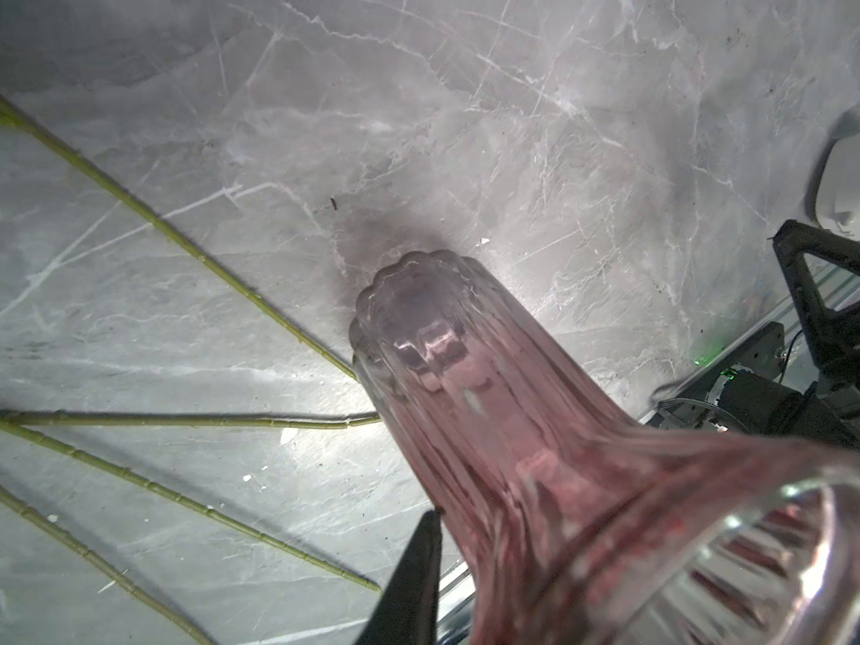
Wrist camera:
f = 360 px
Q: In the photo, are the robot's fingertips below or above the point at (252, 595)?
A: above
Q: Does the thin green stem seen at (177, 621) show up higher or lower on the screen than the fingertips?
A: lower
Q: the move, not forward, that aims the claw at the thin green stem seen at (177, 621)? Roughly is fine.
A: left 8 in; down 7 in
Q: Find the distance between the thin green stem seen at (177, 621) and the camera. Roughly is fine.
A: ~9 in
